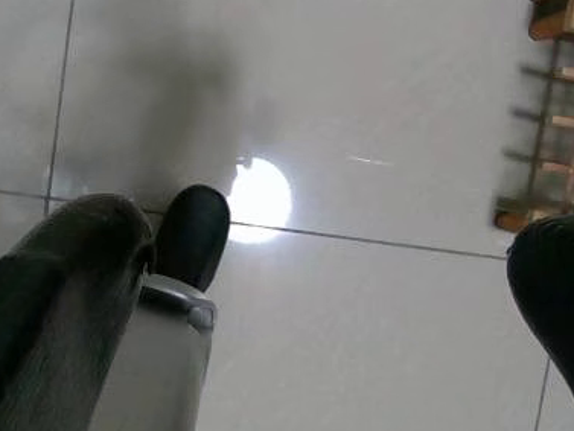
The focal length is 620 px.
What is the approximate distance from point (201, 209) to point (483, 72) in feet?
1.126

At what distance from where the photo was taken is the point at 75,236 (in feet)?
0.263

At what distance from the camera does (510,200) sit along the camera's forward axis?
2.302 ft

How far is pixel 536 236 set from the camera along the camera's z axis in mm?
96

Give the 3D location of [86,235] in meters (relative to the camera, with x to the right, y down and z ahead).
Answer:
(-0.027, 0.003, 0.082)

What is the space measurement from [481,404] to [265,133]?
402mm

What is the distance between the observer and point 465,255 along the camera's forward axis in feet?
2.319

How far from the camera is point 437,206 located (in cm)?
69.6

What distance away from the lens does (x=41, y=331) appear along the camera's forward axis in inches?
2.55

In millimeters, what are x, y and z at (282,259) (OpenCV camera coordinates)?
(-5, 47, 676)

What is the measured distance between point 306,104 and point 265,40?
80 millimetres

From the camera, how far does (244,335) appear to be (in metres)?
0.681

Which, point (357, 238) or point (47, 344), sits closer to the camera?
point (47, 344)

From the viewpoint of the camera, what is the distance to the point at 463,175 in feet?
2.273

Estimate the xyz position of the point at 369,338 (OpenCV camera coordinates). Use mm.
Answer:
(92, 137, 699)

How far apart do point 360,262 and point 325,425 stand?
0.631ft

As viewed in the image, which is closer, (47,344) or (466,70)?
(47,344)

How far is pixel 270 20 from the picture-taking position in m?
0.635

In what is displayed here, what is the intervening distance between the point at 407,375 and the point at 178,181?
1.107 feet

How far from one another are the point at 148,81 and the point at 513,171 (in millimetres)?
416
